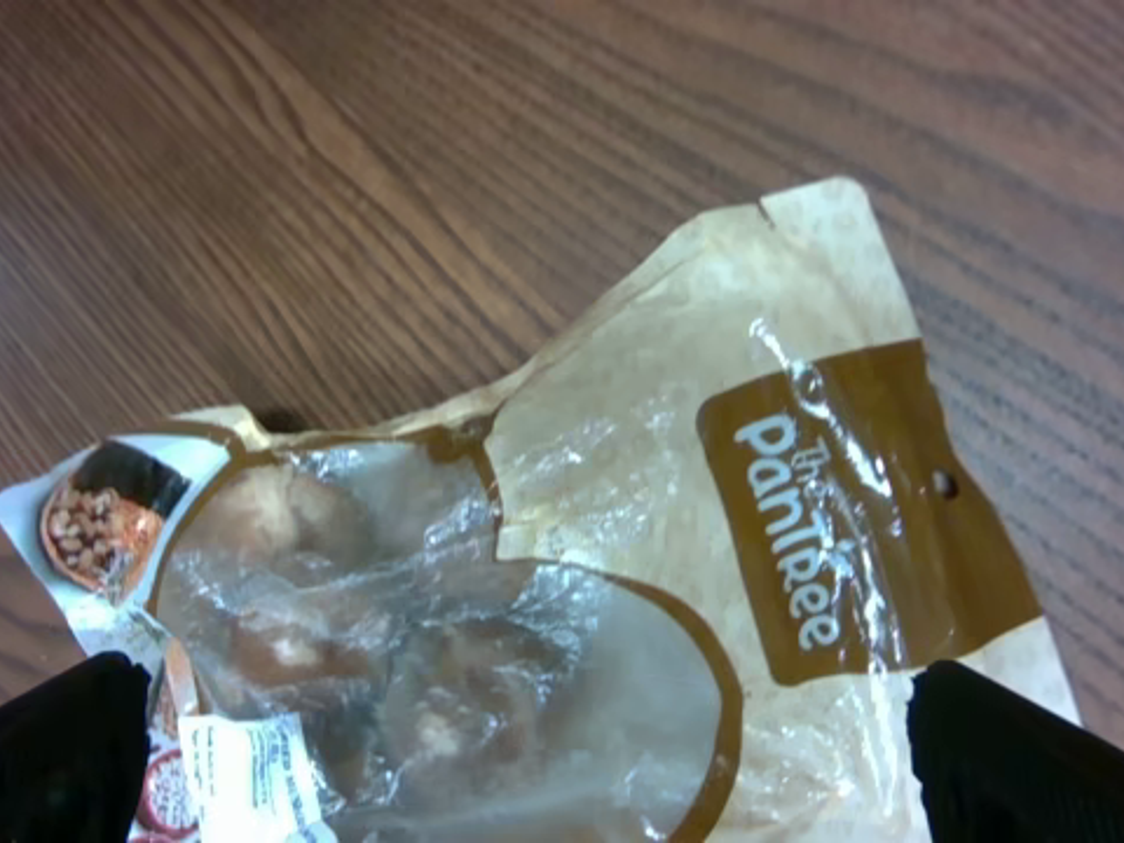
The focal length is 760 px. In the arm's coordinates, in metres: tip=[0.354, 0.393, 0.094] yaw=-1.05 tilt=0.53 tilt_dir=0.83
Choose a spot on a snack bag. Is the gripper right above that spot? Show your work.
Snack bag: at (558, 610)
Going straight down, the gripper lands at: (606, 603)
Offset right in the picture ≈ -0.010 m
Offset up in the picture ≈ -0.001 m
Picture right, in the arm's axes = (cos(yaw), sin(yaw)) = (cos(-1.05), sin(-1.05)) = (0.498, -0.867)
Picture up, in the arm's axes = (-sin(yaw), cos(yaw)) = (0.867, 0.498)
Move = offset right × picture right + offset up × picture up = -0.010 × (0.498, -0.867) + (-0.001) × (0.867, 0.498) = (-0.006, 0.008) m
Goal = tip + move = (0.354, 0.393) + (-0.006, 0.008) = (0.348, 0.401) m
Length of the move = √((-0.006)² + 0.008²) = 0.010 m
Lined up (within 0.02 m)? 0.010 < 0.02, so yes
